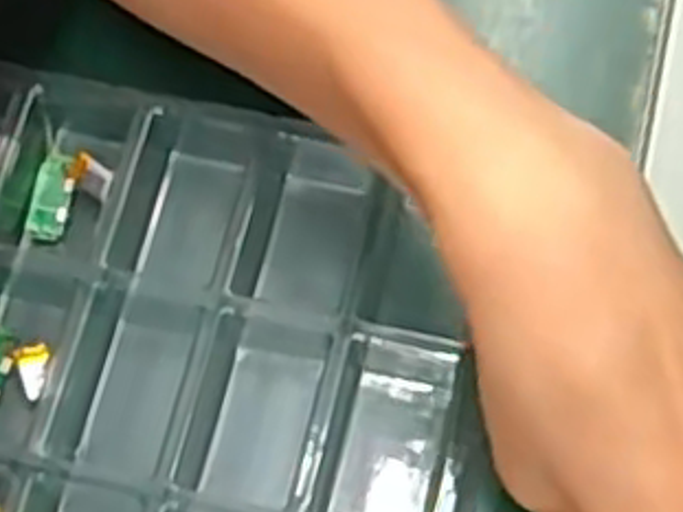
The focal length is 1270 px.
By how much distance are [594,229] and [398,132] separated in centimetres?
4.9

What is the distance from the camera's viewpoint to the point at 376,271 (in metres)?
0.395

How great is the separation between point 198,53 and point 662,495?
0.637 feet

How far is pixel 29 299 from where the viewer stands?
1.271 ft

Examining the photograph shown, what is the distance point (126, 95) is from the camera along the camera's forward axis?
0.389 metres

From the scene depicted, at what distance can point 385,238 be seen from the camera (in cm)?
39.5

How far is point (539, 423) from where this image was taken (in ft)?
0.915

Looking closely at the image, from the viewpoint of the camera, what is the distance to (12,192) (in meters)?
0.399

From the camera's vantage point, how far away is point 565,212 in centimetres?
27.5

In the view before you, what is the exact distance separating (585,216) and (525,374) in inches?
1.44

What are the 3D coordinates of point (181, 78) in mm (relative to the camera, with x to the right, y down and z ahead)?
(-48, -53, 385)

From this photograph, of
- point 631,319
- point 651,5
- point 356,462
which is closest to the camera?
point 631,319

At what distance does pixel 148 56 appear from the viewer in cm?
39.0

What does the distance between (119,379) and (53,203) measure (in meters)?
0.060

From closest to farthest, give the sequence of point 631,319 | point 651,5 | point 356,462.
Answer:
point 631,319, point 356,462, point 651,5

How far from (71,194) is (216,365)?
72mm

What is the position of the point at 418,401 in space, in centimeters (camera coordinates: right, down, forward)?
(2.3, 4.3, 37.3)

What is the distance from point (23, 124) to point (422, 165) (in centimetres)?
16.9

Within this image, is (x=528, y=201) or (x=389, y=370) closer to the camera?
(x=528, y=201)

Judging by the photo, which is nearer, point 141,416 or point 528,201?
point 528,201

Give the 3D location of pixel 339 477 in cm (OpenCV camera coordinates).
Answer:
(-0.1, 6.4, 36.4)

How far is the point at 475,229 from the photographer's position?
276mm

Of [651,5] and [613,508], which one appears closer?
[613,508]
